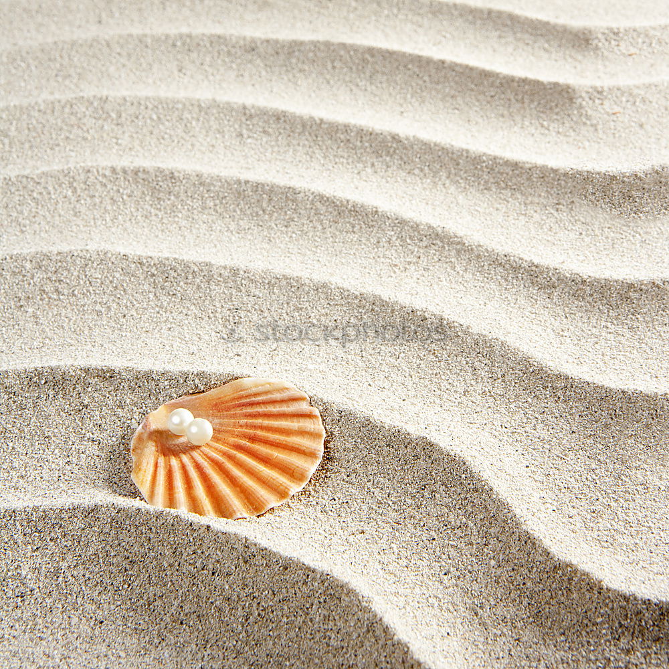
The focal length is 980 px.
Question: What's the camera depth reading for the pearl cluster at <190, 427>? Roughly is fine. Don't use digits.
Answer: Thirty-one centimetres.

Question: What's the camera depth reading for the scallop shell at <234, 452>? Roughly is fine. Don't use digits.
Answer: Thirty-one centimetres.

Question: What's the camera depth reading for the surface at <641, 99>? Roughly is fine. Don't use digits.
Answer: Forty-one centimetres.

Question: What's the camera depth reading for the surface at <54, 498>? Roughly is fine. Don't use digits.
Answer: Thirty centimetres.

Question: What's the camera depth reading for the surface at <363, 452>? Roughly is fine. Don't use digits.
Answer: Thirty-one centimetres.

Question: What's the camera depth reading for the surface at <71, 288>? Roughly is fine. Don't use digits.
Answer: Thirty-six centimetres.

